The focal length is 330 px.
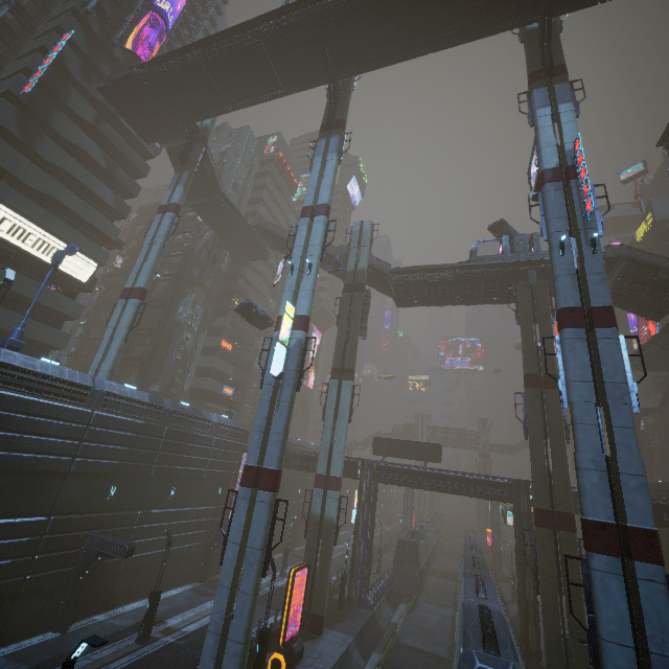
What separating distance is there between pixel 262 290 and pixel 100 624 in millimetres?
44018

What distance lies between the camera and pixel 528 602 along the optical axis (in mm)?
25484

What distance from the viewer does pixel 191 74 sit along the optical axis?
97.9 feet

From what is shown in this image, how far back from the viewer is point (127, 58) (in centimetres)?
3584

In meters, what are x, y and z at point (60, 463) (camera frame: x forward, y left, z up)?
(19.38, 15.89, -7.48)

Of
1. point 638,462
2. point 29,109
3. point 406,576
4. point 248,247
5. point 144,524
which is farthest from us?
point 248,247

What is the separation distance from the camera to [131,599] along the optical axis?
77.8 ft

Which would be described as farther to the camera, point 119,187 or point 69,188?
point 119,187

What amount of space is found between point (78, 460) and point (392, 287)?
29.3 m

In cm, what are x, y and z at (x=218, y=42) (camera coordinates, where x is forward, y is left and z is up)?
(2759, 953, 2410)

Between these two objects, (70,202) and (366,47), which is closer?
(366,47)

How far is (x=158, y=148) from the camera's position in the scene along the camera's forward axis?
39.5m

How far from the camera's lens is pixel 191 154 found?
33.4 meters

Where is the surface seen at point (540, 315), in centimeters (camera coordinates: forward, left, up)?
(2628, -1622, 152)

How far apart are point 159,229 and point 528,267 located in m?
33.2

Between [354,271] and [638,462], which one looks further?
[354,271]

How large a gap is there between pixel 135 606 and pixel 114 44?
48175mm

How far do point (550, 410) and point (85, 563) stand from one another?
3132 centimetres

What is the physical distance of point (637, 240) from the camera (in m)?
57.6

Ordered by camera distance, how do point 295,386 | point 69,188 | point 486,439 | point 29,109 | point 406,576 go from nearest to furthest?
1. point 295,386
2. point 29,109
3. point 69,188
4. point 406,576
5. point 486,439

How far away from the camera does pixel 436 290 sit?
33.3 meters

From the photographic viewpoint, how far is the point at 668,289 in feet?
85.7

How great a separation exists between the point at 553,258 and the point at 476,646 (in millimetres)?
18840
